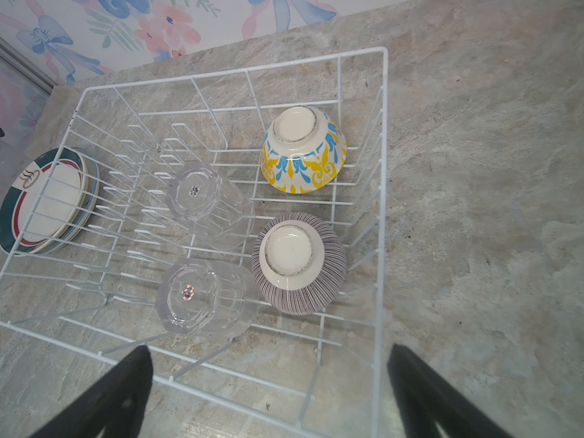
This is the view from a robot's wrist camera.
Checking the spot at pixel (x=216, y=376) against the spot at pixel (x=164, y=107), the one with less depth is the spot at pixel (x=216, y=376).
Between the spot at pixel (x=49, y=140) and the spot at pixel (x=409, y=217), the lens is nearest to the spot at pixel (x=409, y=217).
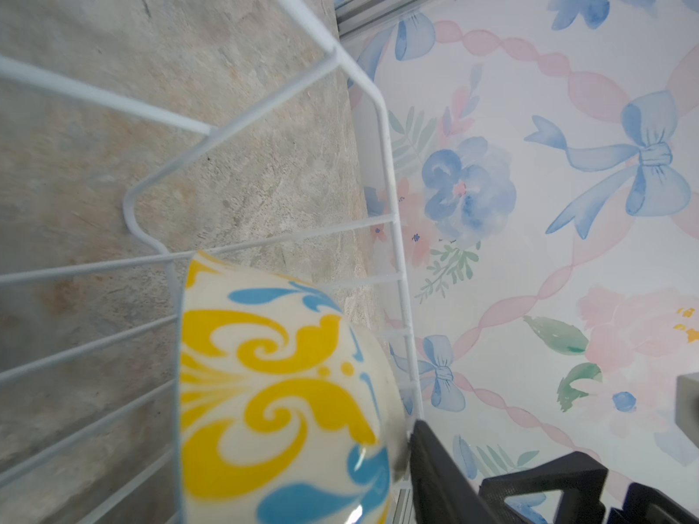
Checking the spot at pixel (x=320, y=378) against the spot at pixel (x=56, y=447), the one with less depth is the spot at pixel (x=320, y=378).
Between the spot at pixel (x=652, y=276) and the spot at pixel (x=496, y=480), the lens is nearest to the spot at pixel (x=496, y=480).
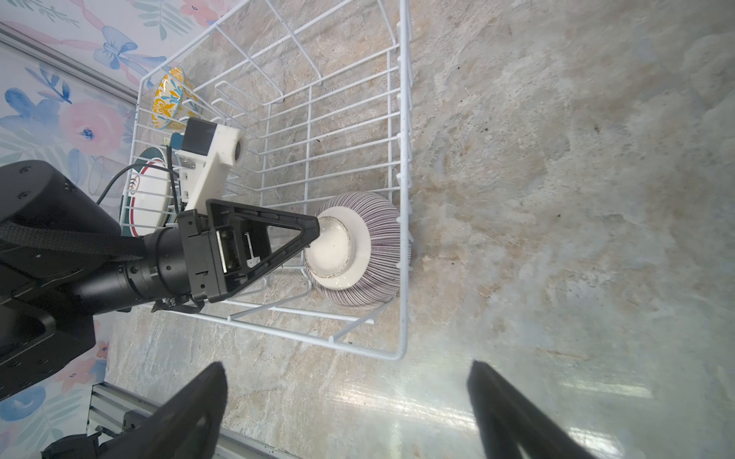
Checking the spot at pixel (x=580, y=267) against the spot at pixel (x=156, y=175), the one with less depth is the spot at pixel (x=580, y=267).
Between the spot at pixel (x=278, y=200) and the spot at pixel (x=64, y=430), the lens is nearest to the spot at pixel (x=278, y=200).
